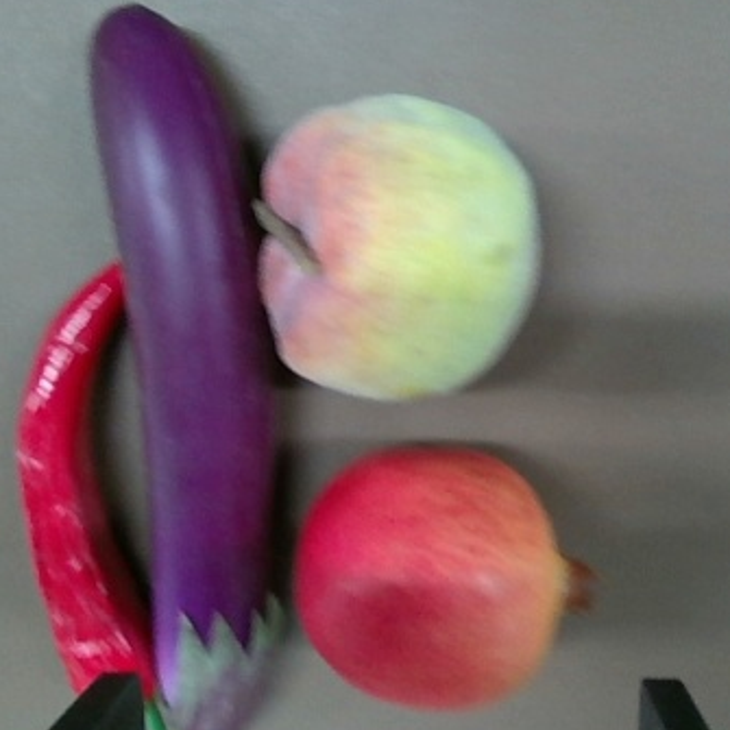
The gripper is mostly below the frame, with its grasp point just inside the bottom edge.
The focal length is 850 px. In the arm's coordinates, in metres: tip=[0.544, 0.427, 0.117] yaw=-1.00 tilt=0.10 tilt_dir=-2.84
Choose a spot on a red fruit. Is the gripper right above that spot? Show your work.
Red fruit: pixel (432, 574)
Where the gripper would land: (416, 574)
Gap right in the picture ≈ 0.004 m
Gap up in the picture ≈ 0.000 m
Picture right, in the arm's axes = (cos(yaw), sin(yaw)) = (cos(-1.00), sin(-1.00)) = (0.540, -0.841)
Picture up, in the arm's axes = (-sin(yaw), cos(yaw)) = (0.841, 0.540)
Move = gap right × picture right + gap up × picture up = 0.004 × (0.540, -0.841) + 0.000 × (0.841, 0.540) = (0.002, -0.003) m
Target = tip + move = (0.544, 0.427) + (0.002, -0.003) = (0.546, 0.424) m
Length of the move = √(0.002² + (-0.003)²) = 0.004 m
Lined up (within 0.02 m)? 0.004 < 0.02, so yes
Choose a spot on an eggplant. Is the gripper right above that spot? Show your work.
Eggplant: pixel (188, 367)
Where the gripper would land: (416, 574)
Gap right in the picture ≈ -0.064 m
Gap up in the picture ≈ 0.050 m
Picture right, in the arm's axes = (cos(yaw), sin(yaw)) = (cos(-1.00), sin(-1.00)) = (0.540, -0.841)
Picture up, in the arm's axes = (-sin(yaw), cos(yaw)) = (0.841, 0.540)
Move = gap right × picture right + gap up × picture up = -0.064 × (0.540, -0.841) + 0.050 × (0.841, 0.540) = (0.007, 0.081) m
Target = tip + move = (0.544, 0.427) + (0.007, 0.081) = (0.551, 0.508) m
Length of the move = √(0.007² + 0.081²) = 0.081 m
Lined up (within 0.02 m)? 0.081 ≥ 0.02, so no
